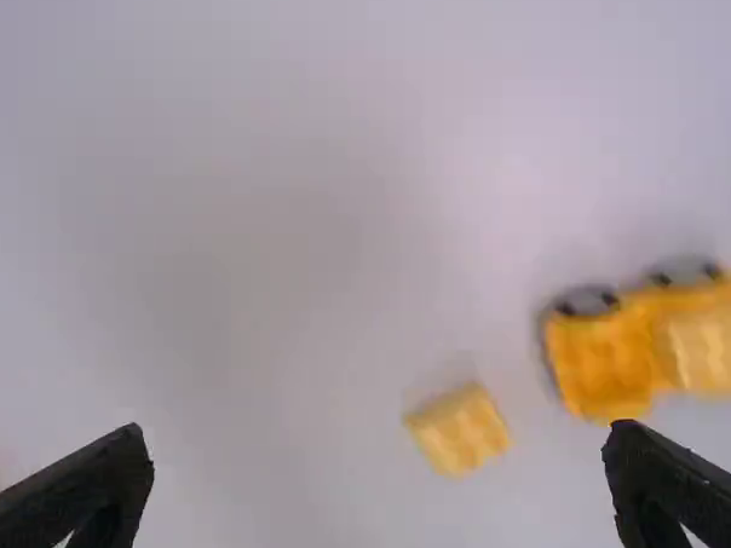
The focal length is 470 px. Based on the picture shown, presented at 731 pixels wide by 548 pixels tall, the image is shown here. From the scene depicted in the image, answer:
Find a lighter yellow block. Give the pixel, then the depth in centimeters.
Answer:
(707, 349), 20.3 centimeters

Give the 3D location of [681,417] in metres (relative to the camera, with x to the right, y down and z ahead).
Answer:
(0.175, 0.079, 0.253)

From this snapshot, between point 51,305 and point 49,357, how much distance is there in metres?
0.03

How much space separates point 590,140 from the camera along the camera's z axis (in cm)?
22.3

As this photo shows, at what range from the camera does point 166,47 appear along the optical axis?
0.717ft

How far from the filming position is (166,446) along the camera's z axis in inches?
10.38

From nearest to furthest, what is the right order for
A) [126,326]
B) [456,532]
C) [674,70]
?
1. [674,70]
2. [126,326]
3. [456,532]

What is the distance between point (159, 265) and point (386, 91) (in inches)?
5.58

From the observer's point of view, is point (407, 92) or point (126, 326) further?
point (126, 326)

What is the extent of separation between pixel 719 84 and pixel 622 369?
14.1cm

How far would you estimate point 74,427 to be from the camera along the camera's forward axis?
0.861ft

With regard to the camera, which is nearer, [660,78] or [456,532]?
[660,78]

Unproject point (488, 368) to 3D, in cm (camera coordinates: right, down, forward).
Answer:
(6.5, 5.0, 24.9)

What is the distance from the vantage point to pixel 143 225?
0.24m

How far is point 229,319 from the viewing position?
24.7cm

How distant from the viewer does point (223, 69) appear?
0.22 metres

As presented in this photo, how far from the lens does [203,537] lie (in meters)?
0.28

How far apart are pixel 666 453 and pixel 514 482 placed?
0.21 m
